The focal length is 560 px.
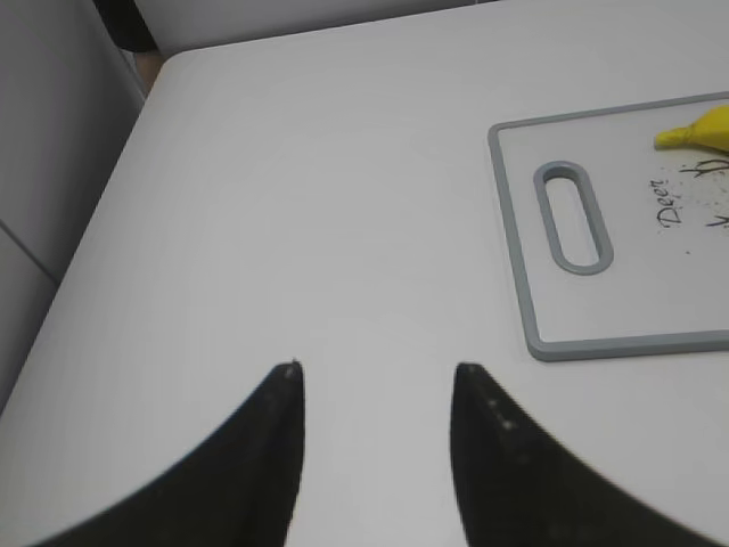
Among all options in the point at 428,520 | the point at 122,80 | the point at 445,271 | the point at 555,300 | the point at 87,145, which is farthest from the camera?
the point at 122,80

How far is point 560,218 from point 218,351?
27.4cm

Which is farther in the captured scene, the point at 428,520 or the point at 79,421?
the point at 79,421

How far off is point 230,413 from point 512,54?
1.416 feet

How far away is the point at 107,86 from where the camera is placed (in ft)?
2.163

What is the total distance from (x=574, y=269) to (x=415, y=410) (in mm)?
149

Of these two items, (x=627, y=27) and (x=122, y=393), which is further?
(x=627, y=27)

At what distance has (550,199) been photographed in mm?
438

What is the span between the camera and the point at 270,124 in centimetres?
57.1

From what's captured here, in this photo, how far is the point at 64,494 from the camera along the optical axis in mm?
363

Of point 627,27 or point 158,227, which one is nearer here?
point 158,227

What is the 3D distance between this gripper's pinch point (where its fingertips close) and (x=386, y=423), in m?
0.241

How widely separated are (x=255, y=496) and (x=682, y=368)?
33.5 centimetres

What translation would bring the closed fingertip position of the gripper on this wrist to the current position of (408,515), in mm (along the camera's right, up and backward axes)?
(20, -112, -195)

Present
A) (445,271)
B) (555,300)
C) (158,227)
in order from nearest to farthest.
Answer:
(555,300) → (445,271) → (158,227)

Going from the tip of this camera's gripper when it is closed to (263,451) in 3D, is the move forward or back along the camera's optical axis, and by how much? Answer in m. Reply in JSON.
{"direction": "back", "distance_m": 0.038}

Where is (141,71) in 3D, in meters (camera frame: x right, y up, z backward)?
(-0.287, 0.235, -0.716)

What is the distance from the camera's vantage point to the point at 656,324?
355mm

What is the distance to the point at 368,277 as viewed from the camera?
0.424 metres

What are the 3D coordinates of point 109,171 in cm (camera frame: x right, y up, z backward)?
(-29.0, 9.6, -63.2)

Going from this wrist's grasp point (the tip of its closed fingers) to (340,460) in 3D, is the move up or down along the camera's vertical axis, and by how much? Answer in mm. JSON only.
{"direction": "down", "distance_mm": 92}

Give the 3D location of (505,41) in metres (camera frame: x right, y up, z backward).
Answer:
(0.142, 0.222, -0.581)

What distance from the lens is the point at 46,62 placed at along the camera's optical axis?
549 mm

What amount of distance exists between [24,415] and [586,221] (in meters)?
0.434

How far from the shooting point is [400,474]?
330 mm

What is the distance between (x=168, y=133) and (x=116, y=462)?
35.1 cm

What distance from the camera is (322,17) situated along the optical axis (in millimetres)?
673
